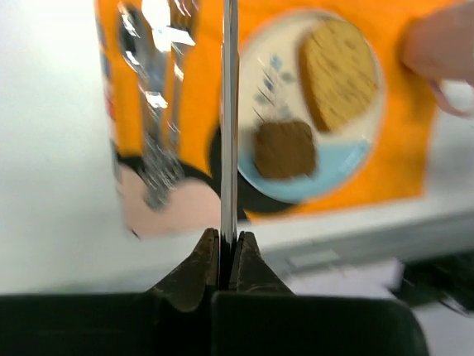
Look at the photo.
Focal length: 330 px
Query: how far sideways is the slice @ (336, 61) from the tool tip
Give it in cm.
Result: Roughly 9.9 cm right for the slice @ (336, 61).
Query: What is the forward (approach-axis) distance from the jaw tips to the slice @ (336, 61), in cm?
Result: Approximately 24.5 cm.
